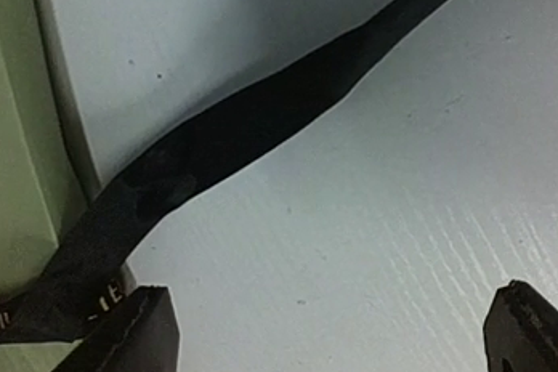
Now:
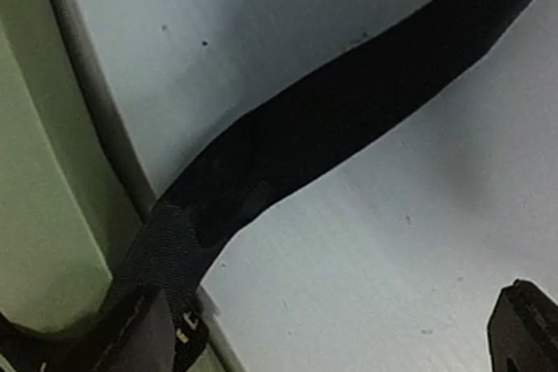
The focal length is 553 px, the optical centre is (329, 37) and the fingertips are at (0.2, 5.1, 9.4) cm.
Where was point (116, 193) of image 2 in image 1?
[71, 182]
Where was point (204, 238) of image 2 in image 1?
[141, 213]
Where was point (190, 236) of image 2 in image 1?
[132, 211]
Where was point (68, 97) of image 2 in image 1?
[45, 107]
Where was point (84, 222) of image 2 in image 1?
[43, 203]
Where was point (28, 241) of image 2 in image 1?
out of view
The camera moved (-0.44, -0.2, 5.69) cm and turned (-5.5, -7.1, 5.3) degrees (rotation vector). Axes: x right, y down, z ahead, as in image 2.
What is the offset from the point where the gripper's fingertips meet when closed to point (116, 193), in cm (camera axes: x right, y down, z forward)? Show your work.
In image 1: (71, 182)
Lens distortion: too large to triangulate
Depth by eye ~ 15.8 cm
Right of the camera ~ -6.6 cm
Down from the camera ~ 4.8 cm
Offset = (right, down, depth) - fingertips = (-6.6, 4.8, 15.8) - (0.2, 5.1, 9.4) = (-6.8, -0.3, 6.4) cm
Would the fingertips close on that exact spot? no
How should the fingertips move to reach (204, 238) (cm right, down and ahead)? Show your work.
In image 1: (141, 213)
Lens distortion: too large to triangulate
Depth by eye ~ 13.8 cm
Right of the camera ~ -3.3 cm
Down from the camera ~ 5.3 cm
Offset = (right, down, depth) - fingertips = (-3.3, 5.3, 13.8) - (0.2, 5.1, 9.4) = (-3.5, 0.2, 4.4) cm
Would the fingertips close on that exact spot? no
